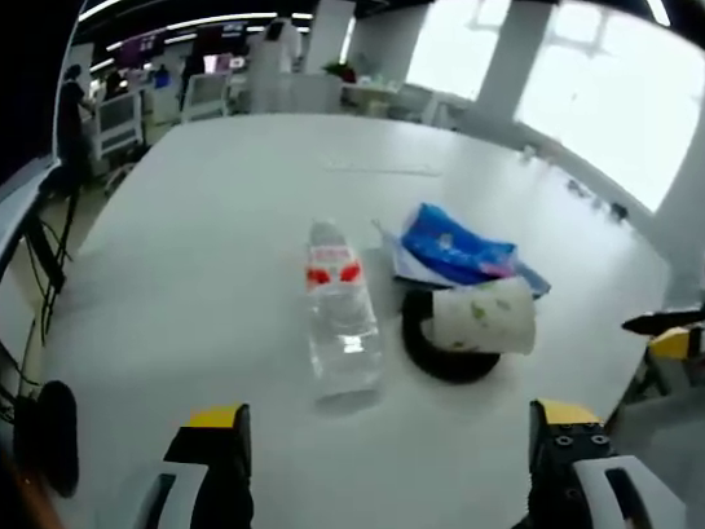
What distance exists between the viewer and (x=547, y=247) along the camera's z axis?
44.5 centimetres

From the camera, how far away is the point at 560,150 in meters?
1.857

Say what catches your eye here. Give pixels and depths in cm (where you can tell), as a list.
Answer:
- black round dish (440, 357): 22.2 cm
- clear water bottle (338, 314)
- blue plastic packet (457, 246): 31.5 cm
- paper cup (485, 317): 19.0 cm
- white table (225, 217): 34.9 cm

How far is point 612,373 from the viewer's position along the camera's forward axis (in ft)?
0.743

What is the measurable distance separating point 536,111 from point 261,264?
9.958ft

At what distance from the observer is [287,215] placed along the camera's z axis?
0.372m

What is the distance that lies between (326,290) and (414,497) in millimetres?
167

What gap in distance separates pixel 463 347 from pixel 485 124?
3.299 m

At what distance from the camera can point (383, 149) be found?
0.687 metres

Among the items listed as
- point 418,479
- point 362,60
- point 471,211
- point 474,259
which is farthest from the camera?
point 362,60

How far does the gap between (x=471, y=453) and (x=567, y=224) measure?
71.6cm

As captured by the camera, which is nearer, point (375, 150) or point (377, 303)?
point (377, 303)

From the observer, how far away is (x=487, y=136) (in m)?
2.640

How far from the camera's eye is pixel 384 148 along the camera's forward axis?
2.283 ft

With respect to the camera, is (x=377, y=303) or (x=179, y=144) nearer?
(x=377, y=303)

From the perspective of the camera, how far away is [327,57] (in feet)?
13.863

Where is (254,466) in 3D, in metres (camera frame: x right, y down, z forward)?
(-0.072, 0.134, 0.141)

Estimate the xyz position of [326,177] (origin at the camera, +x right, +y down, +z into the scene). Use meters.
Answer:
(-0.049, -0.158, 0.485)
